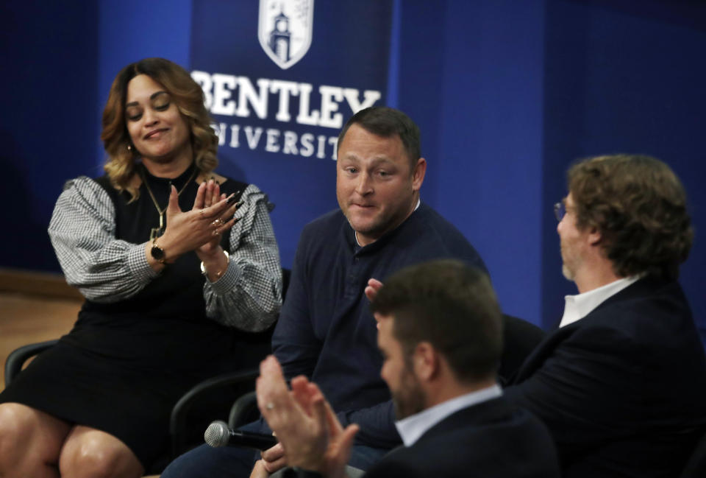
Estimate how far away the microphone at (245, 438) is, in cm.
708.4
